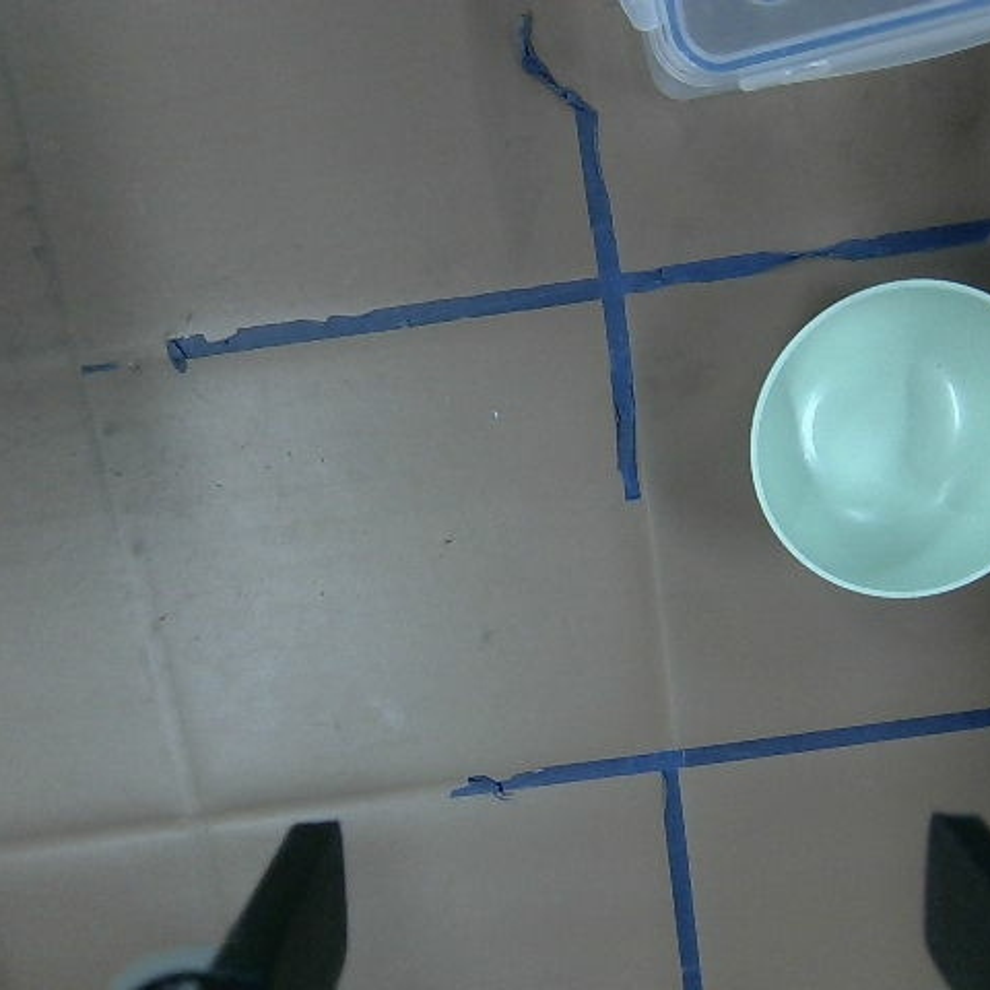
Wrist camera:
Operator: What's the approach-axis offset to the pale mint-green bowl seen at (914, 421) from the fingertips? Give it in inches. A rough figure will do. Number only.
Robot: 12
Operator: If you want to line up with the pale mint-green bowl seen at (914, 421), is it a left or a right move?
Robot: right
